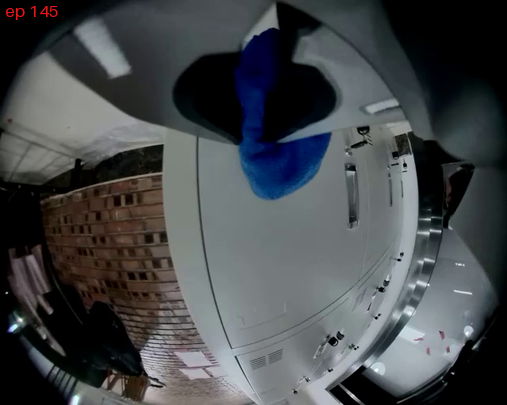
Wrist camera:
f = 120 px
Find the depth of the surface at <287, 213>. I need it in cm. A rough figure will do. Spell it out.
twelve centimetres

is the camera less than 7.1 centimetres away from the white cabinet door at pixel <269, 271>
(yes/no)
no

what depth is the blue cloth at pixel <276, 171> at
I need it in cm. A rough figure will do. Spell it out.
ten centimetres

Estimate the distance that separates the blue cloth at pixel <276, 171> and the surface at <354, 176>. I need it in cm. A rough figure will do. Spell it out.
seventeen centimetres

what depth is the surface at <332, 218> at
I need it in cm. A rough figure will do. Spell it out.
fifteen centimetres

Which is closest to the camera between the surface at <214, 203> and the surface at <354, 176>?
the surface at <214, 203>

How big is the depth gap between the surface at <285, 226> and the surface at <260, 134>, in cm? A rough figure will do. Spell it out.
three centimetres

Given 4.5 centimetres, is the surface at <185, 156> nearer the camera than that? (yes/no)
no

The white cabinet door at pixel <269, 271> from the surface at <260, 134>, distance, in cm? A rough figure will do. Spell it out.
thirteen centimetres

